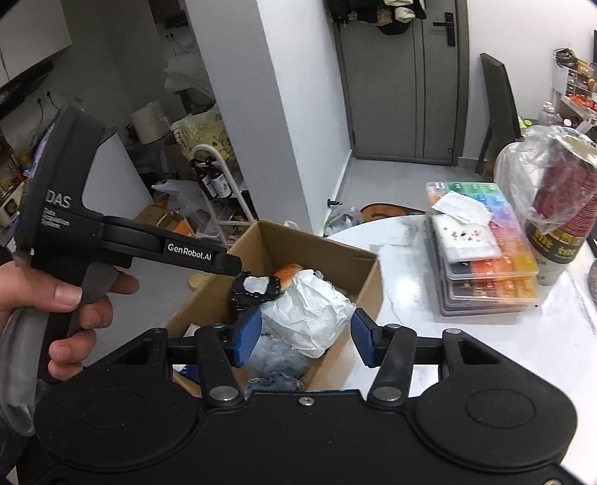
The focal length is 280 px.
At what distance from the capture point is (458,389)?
0.053 m

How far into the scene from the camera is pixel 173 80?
3.285ft

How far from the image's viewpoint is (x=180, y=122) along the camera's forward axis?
39.10 inches

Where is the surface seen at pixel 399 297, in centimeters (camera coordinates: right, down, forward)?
(12.0, 6.6, 34.3)

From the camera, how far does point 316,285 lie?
14.3 centimetres

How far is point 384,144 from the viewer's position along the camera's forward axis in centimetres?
179.3

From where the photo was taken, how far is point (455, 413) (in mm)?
45

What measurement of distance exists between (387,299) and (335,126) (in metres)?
1.363

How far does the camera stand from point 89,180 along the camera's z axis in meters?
1.209

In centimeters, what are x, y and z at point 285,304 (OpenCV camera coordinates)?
(-1.1, 3.0, 14.2)

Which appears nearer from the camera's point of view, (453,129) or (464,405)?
(464,405)

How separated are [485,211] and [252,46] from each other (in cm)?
78.8

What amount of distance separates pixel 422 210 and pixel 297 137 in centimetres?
85.8

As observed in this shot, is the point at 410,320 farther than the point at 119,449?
Yes

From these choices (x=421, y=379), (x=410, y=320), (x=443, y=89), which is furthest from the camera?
(x=443, y=89)

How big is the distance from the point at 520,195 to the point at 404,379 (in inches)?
13.04

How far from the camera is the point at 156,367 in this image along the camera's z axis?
2.49 inches

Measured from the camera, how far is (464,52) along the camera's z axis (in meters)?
1.106

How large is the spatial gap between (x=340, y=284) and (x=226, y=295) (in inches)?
5.30

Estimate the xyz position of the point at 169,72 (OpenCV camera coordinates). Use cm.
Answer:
(-60.1, -76.3, 93.5)

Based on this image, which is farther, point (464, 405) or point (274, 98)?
point (274, 98)

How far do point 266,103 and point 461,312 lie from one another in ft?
2.746

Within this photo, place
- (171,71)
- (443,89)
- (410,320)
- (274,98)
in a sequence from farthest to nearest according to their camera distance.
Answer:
(443,89) → (171,71) → (274,98) → (410,320)
